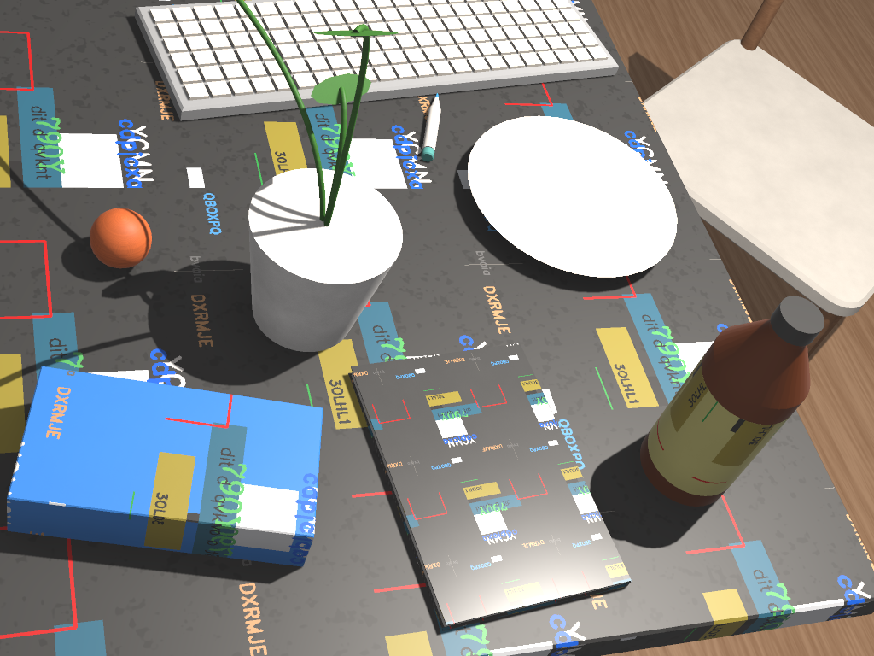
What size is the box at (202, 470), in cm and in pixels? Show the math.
Physical size ≈ 17.8 cm
Endpoints: (20, 448), (317, 484)
Apparent size = sqrt((317 - 20)^2 + (484 - 448)^2) = 299 px
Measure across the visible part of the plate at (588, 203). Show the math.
Physical size ≈ 18.6 cm
Endpoints: (471, 151), (673, 241)
Apparent size = sqrt((673 - 471)^2 + (241 - 151)^2) = 221 px
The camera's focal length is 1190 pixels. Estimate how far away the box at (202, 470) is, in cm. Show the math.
Distance = focal length * physical size / apparent size = 1190 * 17.8 / 299 = 70.8 cm
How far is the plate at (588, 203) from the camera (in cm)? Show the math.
Distance = focal length * physical size / apparent size = 1190 * 18.6 / 221 = 100.2 cm
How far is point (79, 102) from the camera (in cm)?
94.6
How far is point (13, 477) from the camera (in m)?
0.689
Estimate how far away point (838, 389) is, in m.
2.185
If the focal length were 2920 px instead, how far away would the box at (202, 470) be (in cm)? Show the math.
Distance = focal length * physical size / apparent size = 2920 * 17.8 / 299 = 173.8 cm
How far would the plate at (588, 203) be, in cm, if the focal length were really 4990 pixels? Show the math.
Distance = focal length * physical size / apparent size = 4990 * 18.6 / 221 = 420.0 cm
